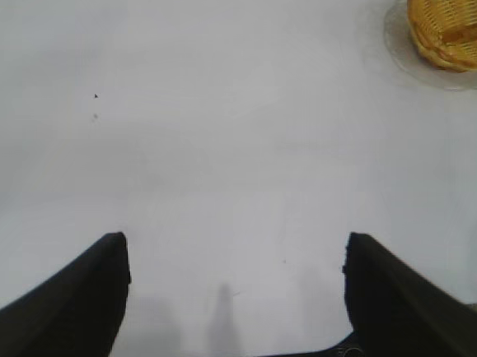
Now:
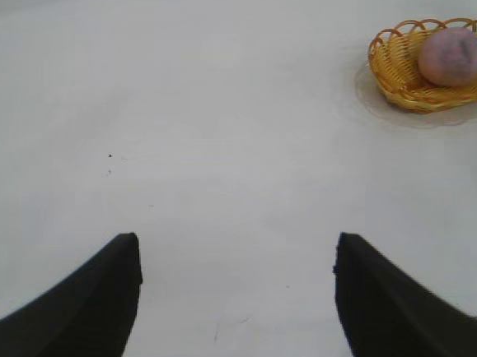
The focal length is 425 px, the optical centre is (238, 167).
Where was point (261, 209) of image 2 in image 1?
[264, 176]
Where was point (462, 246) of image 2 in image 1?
[471, 233]
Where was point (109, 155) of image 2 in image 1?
[95, 96]
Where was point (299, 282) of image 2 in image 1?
[297, 261]
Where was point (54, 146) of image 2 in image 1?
[29, 78]
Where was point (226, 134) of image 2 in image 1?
[230, 80]
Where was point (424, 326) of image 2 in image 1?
on the gripper
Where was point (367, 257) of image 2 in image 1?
on the gripper
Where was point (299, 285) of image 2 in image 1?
[297, 265]
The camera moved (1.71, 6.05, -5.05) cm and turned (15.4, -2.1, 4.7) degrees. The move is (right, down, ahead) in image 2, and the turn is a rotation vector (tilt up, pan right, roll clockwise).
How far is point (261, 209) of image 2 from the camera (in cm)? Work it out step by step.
Same point in image 1: (264, 176)
Lens distortion: small
With the camera's turn undone = (264, 176) rotated by (-15.4, 2.1, -4.7) degrees = (287, 291)
Shift in y = 291 - 209 = 82 px
Pixels from centre = 291 - 167 = 124 px
Depth = (focal length × move down - pixels from centre × move ahead) / shift = (425 × 6.05 - 124 × (-5.05)) / 82 = (2571.25 - (-626.2)) / 82 = 3197.45 / 82 = 39.0 cm
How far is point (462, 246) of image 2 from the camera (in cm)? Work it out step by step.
Same point in image 1: (471, 233)
Lens distortion: small
With the camera's turn undone = (471, 233) rotated by (-15.4, 2.1, -4.7) degrees = (521, 338)
Shift in y = 338 - 246 = 92 px
Pixels from centre = 338 - 167 = 171 px
Depth = (focal length × move down - pixels from centre × move ahead) / shift = (425 × 6.05 - 171 × (-5.05)) / 92 = (2571.25 - (-863.55)) / 92 = 3434.8 / 92 = 37.3 cm
